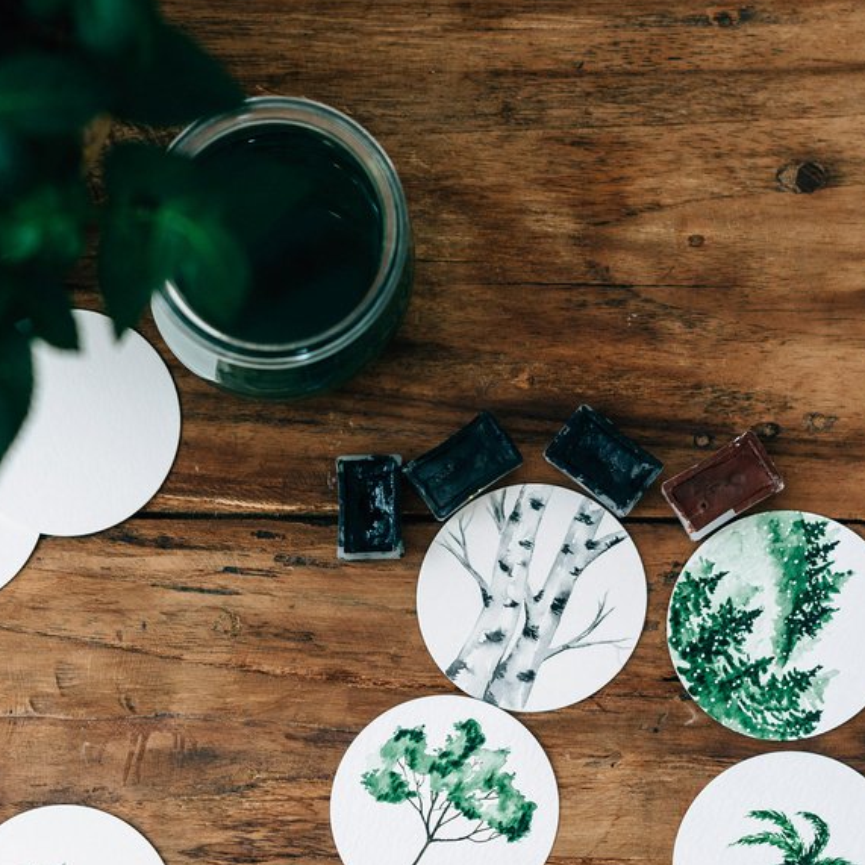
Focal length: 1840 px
Operator: Estimate the distance from the camera to the jar rim.
Robot: 22.2 inches
Operator: width check, the jar rim vs 4 inches: is it wider
Robot: no
Operator: will need to grip the round white paper card at column 532, row 599, how wide is it
Robot: 2.9 inches
